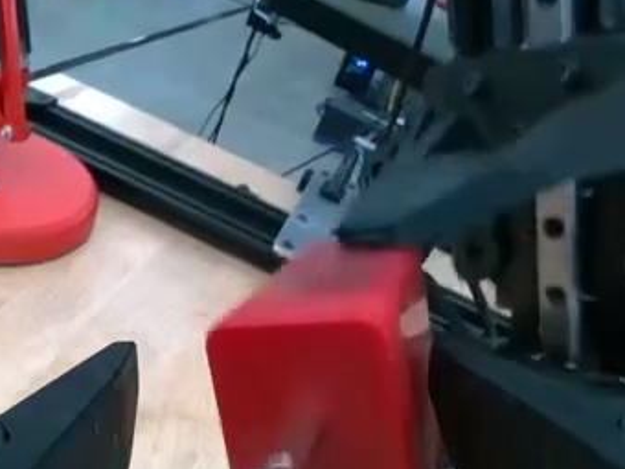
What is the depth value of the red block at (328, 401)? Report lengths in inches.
Somewhere near 3in.

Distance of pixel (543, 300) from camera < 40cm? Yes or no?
yes

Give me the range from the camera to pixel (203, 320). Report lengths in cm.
It's roughly 39cm from the lens.

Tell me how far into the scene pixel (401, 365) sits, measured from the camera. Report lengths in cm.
It's about 9cm away.

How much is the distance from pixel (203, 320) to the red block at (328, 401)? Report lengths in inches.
Estimated: 12in.

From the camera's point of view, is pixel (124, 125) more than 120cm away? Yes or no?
no

